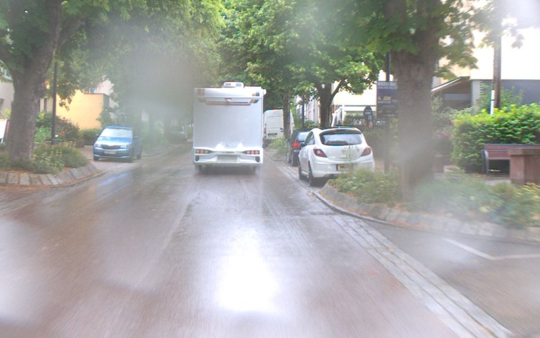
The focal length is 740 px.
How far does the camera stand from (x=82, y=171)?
69.6 feet

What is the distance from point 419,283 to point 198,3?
16.7 metres

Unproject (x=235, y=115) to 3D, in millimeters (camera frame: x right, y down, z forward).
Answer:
(-1054, -1570, 22974)

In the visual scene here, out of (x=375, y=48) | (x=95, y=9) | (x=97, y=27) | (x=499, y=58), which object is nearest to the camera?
(x=375, y=48)

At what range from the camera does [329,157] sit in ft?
63.1

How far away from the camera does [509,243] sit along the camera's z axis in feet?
33.1

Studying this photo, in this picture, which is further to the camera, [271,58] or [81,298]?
[271,58]

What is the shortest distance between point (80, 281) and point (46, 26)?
42.1 feet

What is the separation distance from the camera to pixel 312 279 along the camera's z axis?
7627mm

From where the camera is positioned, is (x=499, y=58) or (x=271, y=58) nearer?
(x=499, y=58)

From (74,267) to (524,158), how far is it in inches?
516

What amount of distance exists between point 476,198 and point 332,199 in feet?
13.0

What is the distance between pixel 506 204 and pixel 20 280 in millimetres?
6919

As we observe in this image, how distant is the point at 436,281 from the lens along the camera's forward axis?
7.72m

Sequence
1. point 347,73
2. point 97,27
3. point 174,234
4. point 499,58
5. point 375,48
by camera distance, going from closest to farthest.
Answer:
point 174,234, point 375,48, point 97,27, point 499,58, point 347,73

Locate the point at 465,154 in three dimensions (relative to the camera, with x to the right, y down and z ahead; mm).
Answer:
(5875, -413, 22497)

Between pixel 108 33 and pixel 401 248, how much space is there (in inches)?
582

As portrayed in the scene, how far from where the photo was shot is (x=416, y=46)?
12.8m

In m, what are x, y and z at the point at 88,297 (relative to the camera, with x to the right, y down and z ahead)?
(-1.62, 1.09, 6.65)

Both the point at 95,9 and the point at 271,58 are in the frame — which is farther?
the point at 271,58

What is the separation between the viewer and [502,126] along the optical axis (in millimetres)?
22438

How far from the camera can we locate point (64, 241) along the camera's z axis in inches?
386

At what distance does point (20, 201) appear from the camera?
595 inches
